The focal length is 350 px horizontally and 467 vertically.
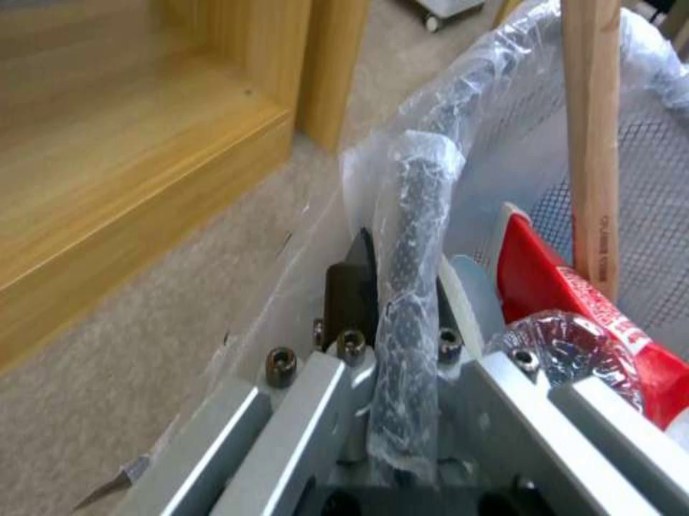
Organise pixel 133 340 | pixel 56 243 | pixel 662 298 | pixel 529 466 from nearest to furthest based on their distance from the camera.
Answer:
pixel 529 466 < pixel 662 298 < pixel 56 243 < pixel 133 340

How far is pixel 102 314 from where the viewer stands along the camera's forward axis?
436mm

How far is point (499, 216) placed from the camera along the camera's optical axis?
184mm

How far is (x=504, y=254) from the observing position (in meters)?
0.181

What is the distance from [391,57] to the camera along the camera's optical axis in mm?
1079

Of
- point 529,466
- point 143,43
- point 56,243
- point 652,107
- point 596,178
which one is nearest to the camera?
point 529,466

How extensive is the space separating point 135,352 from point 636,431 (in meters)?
0.477

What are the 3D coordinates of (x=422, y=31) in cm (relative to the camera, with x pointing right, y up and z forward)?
(27.8, 61.2, 126.3)

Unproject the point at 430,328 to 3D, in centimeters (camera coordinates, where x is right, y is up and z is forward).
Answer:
(2.2, -1.3, 8.9)

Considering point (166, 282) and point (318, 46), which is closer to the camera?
point (166, 282)

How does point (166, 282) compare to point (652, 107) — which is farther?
point (166, 282)

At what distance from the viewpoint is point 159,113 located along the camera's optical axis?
525 mm

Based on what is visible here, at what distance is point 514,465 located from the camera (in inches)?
2.92

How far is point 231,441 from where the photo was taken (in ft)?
0.252

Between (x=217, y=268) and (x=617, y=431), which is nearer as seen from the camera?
(x=617, y=431)

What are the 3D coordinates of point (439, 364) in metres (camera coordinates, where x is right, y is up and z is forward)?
(0.026, -0.022, 0.096)

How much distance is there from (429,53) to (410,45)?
6.6 cm

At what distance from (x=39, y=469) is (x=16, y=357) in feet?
0.324

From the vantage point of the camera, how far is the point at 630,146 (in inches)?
6.61

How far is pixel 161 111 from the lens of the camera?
528 mm

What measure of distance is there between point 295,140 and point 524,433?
0.702 m

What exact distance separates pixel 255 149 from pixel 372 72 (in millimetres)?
530

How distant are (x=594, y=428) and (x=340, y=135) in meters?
0.746
